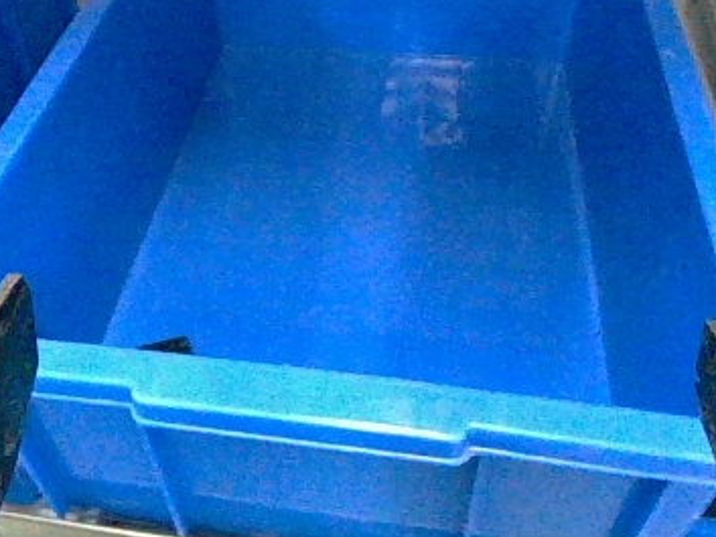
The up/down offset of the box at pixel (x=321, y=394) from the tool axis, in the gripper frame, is 5.9 inches down.
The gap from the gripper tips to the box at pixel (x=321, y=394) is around 7.8 inches.
